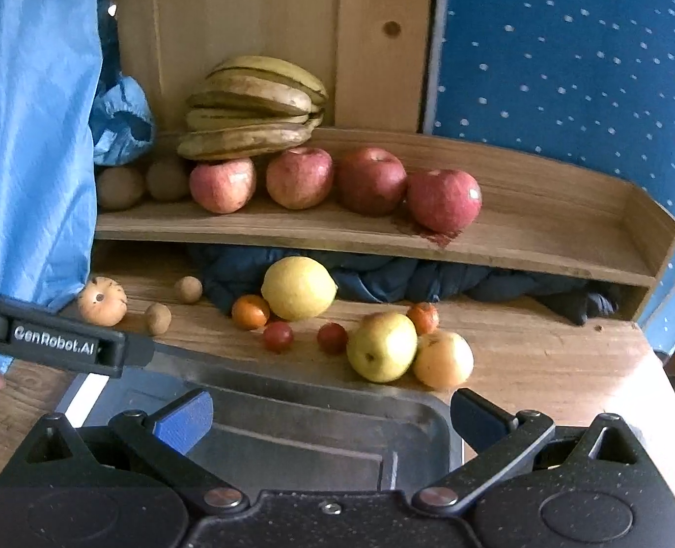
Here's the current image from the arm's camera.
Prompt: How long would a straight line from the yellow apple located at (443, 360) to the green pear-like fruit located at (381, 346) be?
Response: 5.1 centimetres

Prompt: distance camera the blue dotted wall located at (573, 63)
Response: 28.3 centimetres

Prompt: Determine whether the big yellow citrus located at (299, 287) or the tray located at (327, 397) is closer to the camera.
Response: the tray

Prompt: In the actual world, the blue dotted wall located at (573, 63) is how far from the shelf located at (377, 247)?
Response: 30.2 centimetres

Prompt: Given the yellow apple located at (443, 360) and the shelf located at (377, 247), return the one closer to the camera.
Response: the yellow apple

